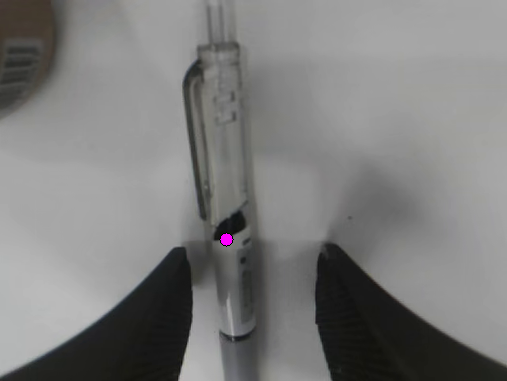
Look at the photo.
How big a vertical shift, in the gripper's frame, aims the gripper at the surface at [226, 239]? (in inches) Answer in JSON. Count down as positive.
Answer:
{"down_in": -0.5}
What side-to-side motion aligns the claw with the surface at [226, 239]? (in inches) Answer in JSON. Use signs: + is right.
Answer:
{"right_in": -0.3}
